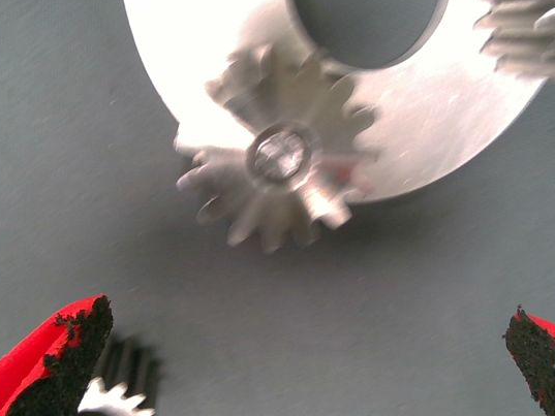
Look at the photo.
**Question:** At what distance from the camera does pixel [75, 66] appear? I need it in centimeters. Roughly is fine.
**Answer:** About 12 cm

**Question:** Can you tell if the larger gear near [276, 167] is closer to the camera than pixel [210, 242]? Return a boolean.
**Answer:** True

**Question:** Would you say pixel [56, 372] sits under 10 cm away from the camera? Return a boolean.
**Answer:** True

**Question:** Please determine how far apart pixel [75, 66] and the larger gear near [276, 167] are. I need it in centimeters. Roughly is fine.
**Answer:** About 7 cm

